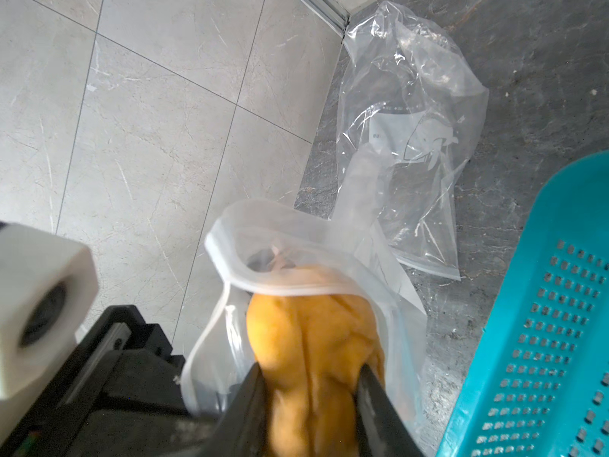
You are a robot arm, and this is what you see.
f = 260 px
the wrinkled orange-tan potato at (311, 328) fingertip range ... 3 cm.
